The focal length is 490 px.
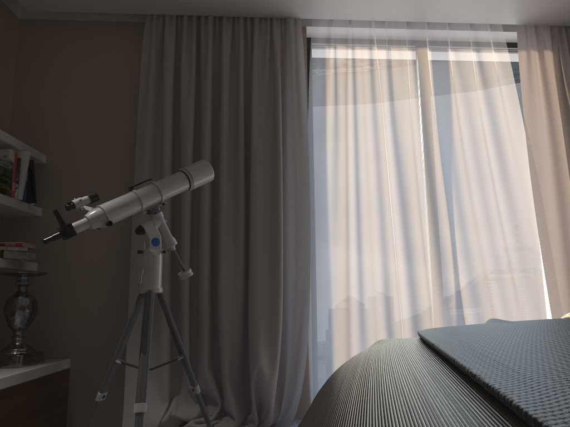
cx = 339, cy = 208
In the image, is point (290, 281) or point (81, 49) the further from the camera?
point (81, 49)

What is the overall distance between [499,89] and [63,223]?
2.69 m

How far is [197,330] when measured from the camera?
275 cm

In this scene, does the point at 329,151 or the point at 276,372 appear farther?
the point at 329,151

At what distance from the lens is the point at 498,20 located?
10.8 ft

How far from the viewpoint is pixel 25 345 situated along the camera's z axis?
2.55 metres

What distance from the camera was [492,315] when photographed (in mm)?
3011

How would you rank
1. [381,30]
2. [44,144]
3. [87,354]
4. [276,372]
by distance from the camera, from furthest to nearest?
[381,30] → [44,144] → [87,354] → [276,372]

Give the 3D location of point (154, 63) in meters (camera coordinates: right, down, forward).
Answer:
(-1.15, -0.91, 3.06)

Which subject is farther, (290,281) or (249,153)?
(249,153)

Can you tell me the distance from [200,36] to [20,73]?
3.72 ft

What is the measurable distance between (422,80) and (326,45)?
2.20ft

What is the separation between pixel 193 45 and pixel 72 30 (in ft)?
2.66

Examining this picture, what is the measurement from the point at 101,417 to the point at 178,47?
227 cm

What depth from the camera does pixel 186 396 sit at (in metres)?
2.68

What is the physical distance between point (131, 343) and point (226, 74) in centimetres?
168

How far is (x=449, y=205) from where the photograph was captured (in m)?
3.16

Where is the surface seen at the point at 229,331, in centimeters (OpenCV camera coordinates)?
(-60, 67, 268)

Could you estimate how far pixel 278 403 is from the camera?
272cm

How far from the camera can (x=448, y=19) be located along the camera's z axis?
10.7 feet

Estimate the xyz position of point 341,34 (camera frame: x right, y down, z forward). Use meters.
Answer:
(0.02, -1.15, 3.23)

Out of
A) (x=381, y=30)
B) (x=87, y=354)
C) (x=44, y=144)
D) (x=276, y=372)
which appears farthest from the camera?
(x=381, y=30)

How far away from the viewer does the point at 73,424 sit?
2741 mm
